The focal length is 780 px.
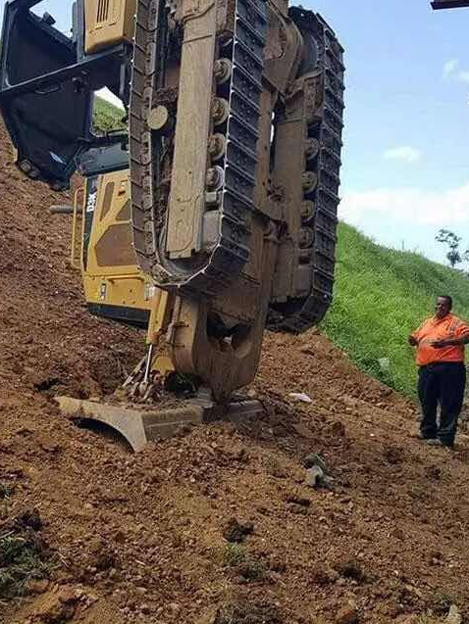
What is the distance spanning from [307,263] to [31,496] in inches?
115

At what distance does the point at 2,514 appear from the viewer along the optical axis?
10.8 feet

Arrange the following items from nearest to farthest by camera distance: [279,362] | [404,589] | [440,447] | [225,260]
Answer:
[404,589]
[225,260]
[440,447]
[279,362]

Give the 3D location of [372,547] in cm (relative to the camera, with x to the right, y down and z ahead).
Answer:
(68, 115, 385)

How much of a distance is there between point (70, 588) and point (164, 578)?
43 cm

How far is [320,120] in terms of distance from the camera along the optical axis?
19.2 feet

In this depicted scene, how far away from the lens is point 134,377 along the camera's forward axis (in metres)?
5.17

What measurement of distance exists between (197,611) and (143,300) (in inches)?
114

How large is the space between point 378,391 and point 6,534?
7104 mm

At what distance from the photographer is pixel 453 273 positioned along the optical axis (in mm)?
24895

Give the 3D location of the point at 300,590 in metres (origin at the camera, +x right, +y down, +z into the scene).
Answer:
(0.27, 1.15, 3.26)

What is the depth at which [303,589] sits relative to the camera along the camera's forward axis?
3271 millimetres

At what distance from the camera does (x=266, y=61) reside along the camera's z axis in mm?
5421

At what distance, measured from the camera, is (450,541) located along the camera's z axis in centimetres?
436

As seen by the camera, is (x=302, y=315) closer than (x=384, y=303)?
Yes

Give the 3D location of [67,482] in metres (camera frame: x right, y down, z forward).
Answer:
(-0.81, 0.83, 3.83)

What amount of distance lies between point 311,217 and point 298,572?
303cm

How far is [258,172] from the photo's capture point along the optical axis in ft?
17.6

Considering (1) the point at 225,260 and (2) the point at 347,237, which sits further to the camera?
(2) the point at 347,237

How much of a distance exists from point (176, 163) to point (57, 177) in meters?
2.60

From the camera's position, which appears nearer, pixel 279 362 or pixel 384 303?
pixel 279 362

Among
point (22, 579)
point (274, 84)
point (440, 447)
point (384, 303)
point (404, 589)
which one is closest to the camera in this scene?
point (22, 579)

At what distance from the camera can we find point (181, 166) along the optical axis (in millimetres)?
4779
